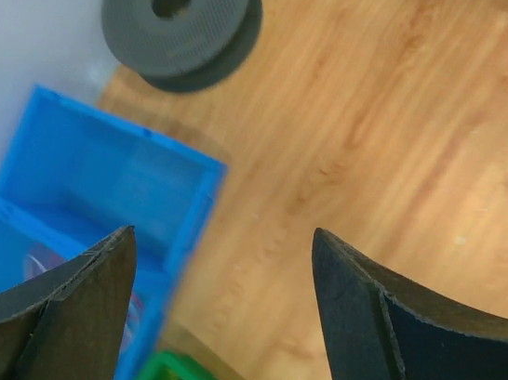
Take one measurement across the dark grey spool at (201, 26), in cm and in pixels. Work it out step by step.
Physical size ≈ 20.1 cm
Endpoints: (102, 26), (260, 26)
Size in the image = 260 - 102 = 158 px
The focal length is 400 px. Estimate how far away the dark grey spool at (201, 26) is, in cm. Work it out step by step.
Depth = focal length × physical size / size in the image = 400 × 20.1 / 158 = 50.9 cm
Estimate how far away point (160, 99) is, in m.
0.551
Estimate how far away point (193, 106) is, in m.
0.533
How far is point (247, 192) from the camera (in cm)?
49.3
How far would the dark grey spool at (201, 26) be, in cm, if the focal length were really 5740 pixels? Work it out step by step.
Depth = focal length × physical size / size in the image = 5740 × 20.1 / 158 = 730.2 cm
